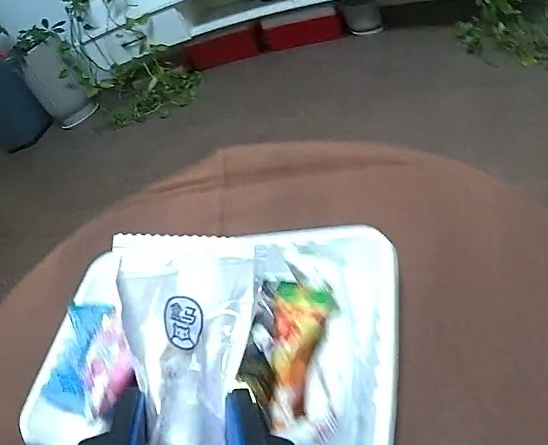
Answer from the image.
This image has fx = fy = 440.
Compute the depth of the spot at pixel (x=322, y=120) in camera coordinates.
Options: 83cm | 136cm
136cm

Estimate the distance between the camera and the spot at pixel (x=189, y=304).
Options: 7cm | 12cm
12cm

Work out whether the spot at pixel (x=522, y=220) or the spot at pixel (x=205, y=256) is the more distant one.
Options: the spot at pixel (x=205, y=256) | the spot at pixel (x=522, y=220)
the spot at pixel (x=522, y=220)

The spot at pixel (x=234, y=177) nearer to the lens than the spot at pixel (x=463, y=9)?
Options: No | Yes
Yes

